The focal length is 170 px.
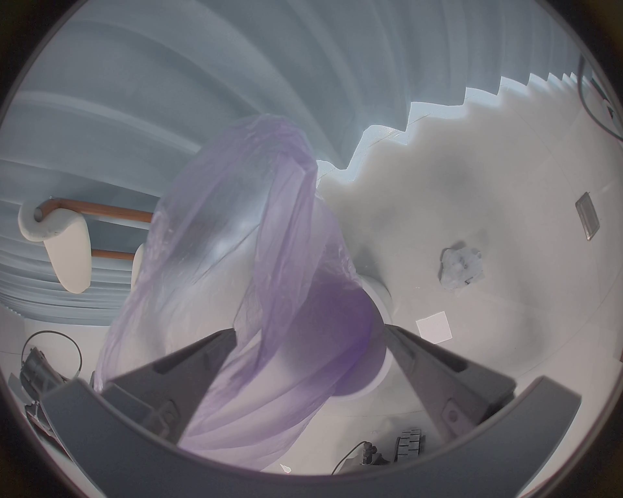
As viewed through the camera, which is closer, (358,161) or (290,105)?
(290,105)

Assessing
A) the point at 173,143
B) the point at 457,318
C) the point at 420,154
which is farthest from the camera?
the point at 420,154

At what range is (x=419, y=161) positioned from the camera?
40.7 cm

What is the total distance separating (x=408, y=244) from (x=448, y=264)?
114mm

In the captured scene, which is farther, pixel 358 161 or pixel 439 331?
pixel 358 161

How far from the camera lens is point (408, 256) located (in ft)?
1.318

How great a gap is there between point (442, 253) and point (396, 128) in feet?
1.262

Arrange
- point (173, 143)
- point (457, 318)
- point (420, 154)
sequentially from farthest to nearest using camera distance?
point (420, 154) → point (457, 318) → point (173, 143)

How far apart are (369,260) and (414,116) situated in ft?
1.663

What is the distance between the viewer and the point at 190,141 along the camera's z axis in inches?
10.04

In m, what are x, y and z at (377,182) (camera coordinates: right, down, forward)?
(0.202, -0.204, 0.474)

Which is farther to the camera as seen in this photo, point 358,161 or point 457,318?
point 358,161

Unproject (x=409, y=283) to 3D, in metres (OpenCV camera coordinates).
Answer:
(0.254, 0.086, 0.391)

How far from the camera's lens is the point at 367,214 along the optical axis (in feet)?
1.571

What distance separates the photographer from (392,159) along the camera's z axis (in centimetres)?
45.3

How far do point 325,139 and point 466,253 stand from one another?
41.6cm

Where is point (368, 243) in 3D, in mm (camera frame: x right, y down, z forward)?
(163, -18, 467)

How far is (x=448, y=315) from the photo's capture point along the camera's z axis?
1.060ft

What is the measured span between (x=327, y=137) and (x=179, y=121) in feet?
1.063

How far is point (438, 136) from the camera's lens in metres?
0.374

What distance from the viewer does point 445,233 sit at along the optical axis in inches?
14.00

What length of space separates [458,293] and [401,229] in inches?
8.67

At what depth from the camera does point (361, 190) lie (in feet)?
1.635
